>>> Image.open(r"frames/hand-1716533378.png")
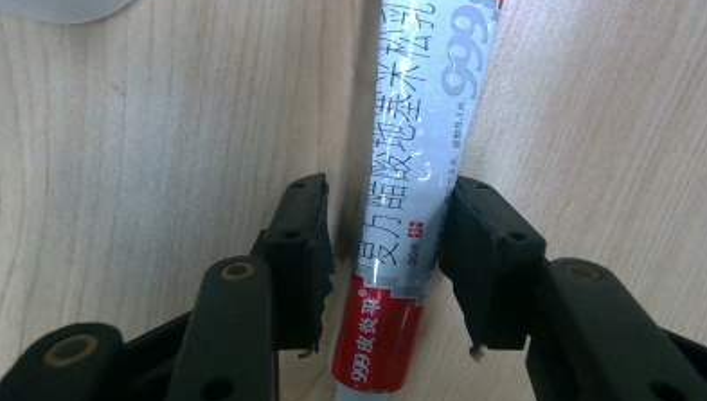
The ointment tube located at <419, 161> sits 80mm from the camera.
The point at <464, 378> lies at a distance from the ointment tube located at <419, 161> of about 80mm.
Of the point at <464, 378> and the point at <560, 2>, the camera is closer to the point at <560, 2>.
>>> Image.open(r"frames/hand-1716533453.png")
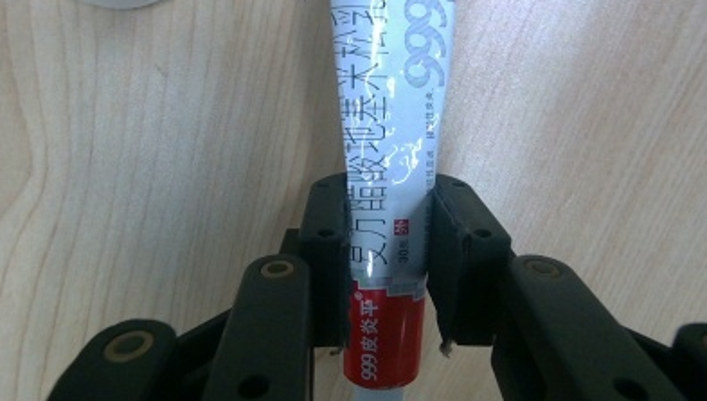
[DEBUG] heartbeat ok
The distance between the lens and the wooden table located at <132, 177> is 116mm.
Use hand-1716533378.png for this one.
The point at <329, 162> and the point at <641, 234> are 91mm apart.
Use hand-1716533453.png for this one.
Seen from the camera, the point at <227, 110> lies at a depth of 112mm.
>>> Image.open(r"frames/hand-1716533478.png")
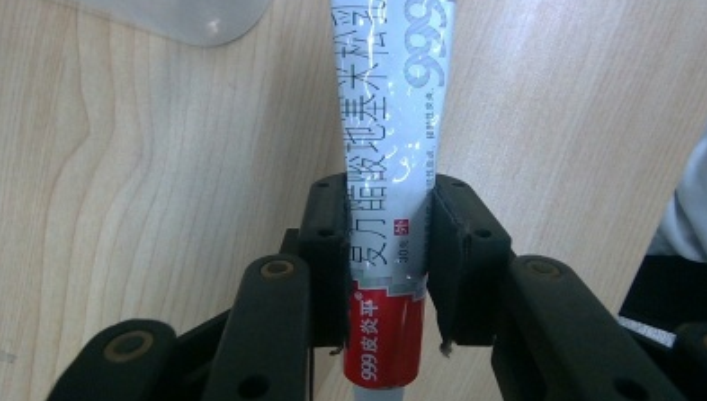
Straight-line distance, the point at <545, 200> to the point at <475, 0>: 85mm.
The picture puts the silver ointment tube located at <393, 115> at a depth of 85mm.
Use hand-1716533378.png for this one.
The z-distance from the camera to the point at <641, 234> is 112mm.
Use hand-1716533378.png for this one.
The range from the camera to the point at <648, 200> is 109mm.
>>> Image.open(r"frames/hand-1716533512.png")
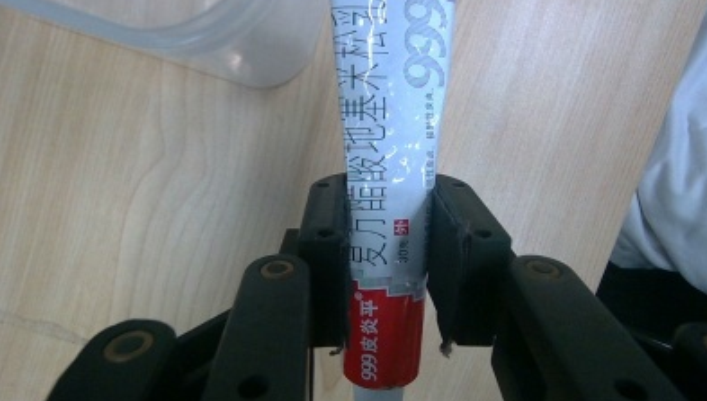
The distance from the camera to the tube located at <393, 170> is 90mm.
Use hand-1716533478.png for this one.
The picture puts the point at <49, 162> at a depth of 172mm.
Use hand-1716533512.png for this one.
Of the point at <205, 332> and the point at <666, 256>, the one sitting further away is the point at <666, 256>.
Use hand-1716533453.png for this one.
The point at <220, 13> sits 105mm from the camera.
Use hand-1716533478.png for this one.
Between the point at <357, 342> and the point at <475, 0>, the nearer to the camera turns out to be the point at <357, 342>.
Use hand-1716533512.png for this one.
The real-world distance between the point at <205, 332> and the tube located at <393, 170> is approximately 51mm.
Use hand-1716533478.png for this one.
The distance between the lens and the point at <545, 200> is 163mm.
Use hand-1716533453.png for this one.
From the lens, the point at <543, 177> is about 116mm away.
